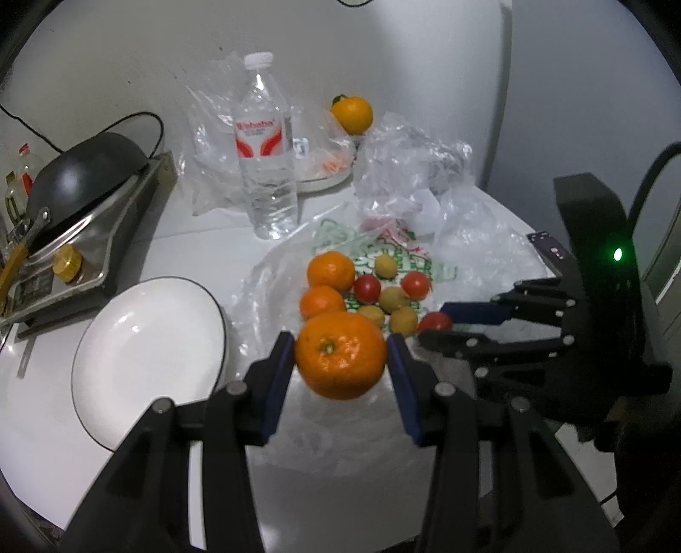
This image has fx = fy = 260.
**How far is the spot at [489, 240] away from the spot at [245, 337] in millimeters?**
297

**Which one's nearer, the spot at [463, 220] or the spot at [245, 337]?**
spot at [245, 337]

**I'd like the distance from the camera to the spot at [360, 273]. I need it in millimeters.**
278

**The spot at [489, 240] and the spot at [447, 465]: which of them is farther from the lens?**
spot at [489, 240]

